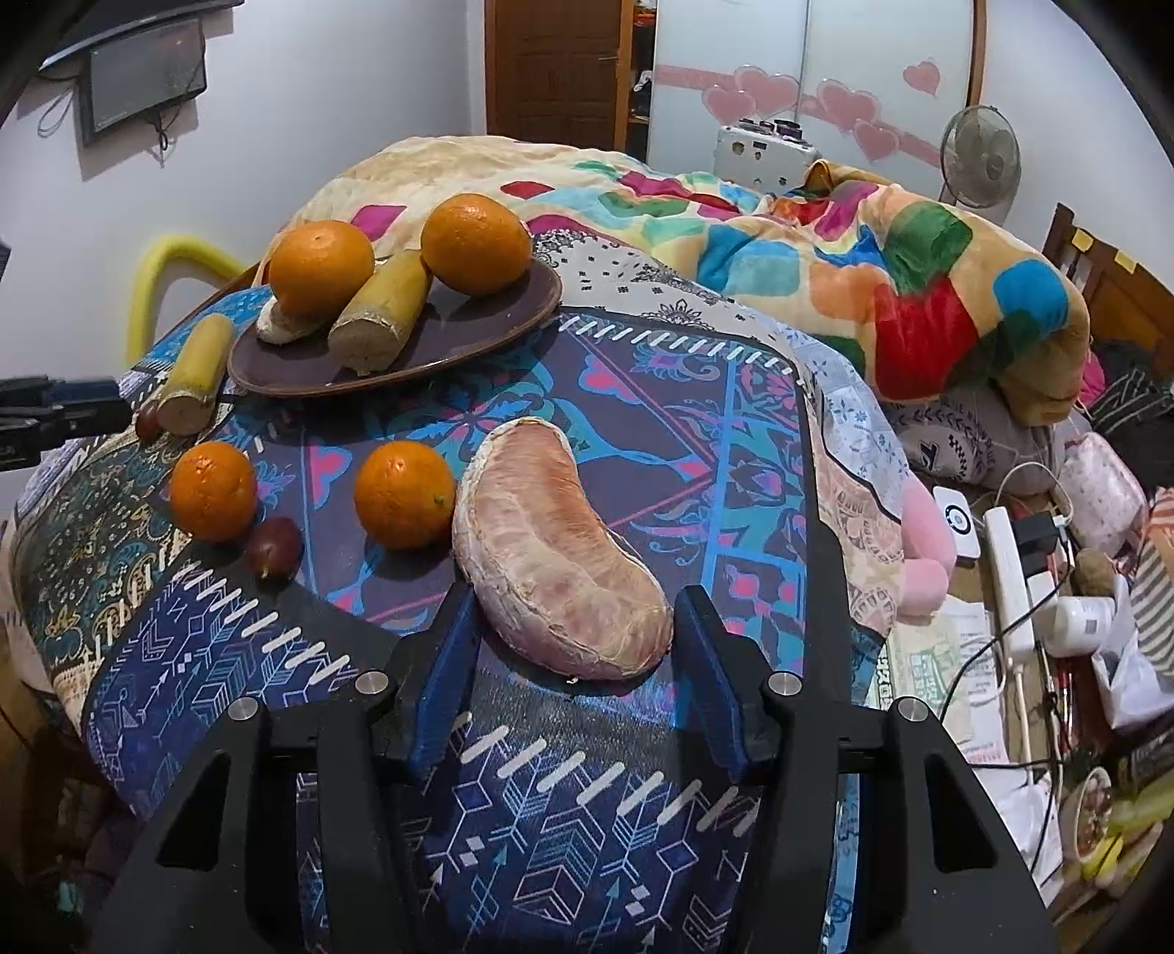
### To switch this shot from landscape to portrait, suppose you rotate it a quarter turn to the right, clockwise. Would the pink peeled pomelo segment then sit below or above the small dark red fruit seen at (x=274, y=547)?
below

### If the pink peeled pomelo segment and the small dark red fruit seen at (x=274, y=547) were each laid flat in a case, which would need the shorter case, the pink peeled pomelo segment or the small dark red fruit seen at (x=274, y=547)?
the small dark red fruit

### Would recording the width of the pink peeled pomelo segment in place of the width of the small dark red fruit seen at (x=274, y=547) overestimate or underestimate the true width of the small dark red fruit seen at (x=274, y=547)?
overestimate

### To slide the small dark red fruit seen at (x=274, y=547) away from the pink peeled pomelo segment, which way should I push it, right or left, from the camera's view?
left

